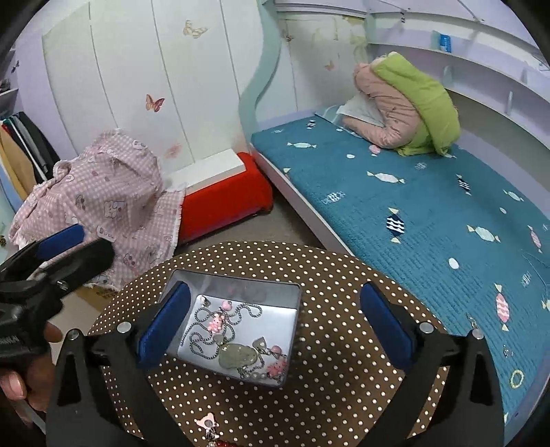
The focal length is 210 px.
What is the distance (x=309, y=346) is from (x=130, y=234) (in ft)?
3.108

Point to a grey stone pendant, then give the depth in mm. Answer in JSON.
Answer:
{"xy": [237, 356], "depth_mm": 196}

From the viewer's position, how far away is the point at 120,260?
0.648m

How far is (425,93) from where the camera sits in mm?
721

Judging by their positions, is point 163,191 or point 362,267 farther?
point 163,191

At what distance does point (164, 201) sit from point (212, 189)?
0.284 metres

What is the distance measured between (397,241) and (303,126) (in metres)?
1.037

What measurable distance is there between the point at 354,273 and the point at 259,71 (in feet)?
4.414

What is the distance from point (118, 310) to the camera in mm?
257

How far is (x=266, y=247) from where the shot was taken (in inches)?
12.10

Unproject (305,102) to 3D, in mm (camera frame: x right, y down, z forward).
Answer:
(223, -880, 1354)

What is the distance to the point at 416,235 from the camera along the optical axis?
0.592 metres

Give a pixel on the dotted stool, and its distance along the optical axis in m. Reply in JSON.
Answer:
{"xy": [344, 309], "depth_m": 0.221}

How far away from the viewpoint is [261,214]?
1.418m

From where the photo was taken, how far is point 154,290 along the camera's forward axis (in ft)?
0.923

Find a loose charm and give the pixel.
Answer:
(207, 424)

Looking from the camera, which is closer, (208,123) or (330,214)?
(330,214)

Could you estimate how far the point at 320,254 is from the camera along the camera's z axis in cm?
28.2

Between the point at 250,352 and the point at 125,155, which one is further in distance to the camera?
the point at 125,155

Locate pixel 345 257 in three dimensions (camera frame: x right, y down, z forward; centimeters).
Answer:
(9.5, 4.4, 27.3)
